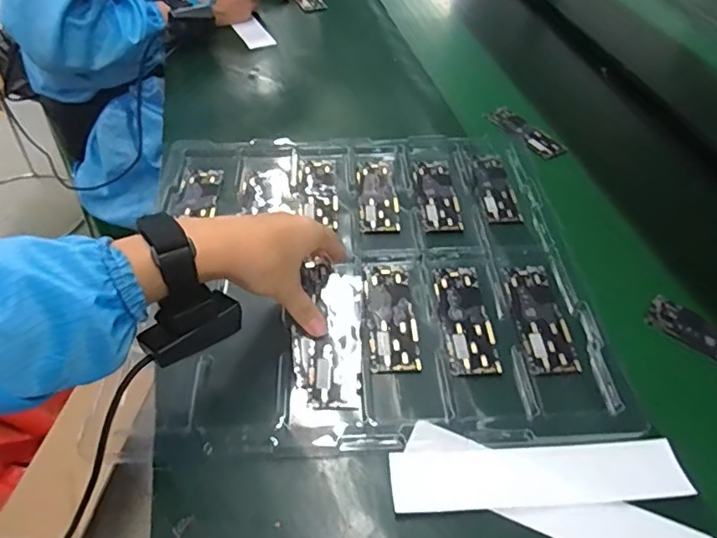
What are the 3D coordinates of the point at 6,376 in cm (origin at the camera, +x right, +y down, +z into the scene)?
(-20.3, 6.2, 31.9)

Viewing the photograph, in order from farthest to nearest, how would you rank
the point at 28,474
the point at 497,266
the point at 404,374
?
the point at 28,474 → the point at 497,266 → the point at 404,374

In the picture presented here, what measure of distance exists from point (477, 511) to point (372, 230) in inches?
11.90

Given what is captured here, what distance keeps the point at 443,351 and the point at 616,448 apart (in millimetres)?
153

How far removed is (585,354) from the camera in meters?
0.485

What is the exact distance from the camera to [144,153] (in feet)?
2.948

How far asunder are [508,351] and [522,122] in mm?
394

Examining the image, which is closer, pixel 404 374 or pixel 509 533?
pixel 509 533

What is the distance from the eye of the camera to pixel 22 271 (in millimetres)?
321

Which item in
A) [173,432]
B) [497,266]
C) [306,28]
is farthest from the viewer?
[306,28]

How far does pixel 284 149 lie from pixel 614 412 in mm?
464

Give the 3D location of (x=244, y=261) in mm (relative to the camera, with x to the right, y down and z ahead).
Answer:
(-84, -5, 405)

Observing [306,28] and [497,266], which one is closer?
[497,266]

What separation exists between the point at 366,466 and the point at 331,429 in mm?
40

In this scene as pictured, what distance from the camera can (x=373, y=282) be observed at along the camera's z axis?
543 millimetres

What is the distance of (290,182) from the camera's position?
2.132ft

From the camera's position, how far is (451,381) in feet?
1.529

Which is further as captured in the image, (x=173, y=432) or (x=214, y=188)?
(x=214, y=188)

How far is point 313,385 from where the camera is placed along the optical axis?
458 mm

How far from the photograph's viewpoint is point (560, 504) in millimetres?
395

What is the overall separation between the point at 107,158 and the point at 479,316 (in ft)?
2.375

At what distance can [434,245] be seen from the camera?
0.580 metres

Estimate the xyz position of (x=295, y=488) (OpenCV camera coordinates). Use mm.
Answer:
(-47, 163, 409)
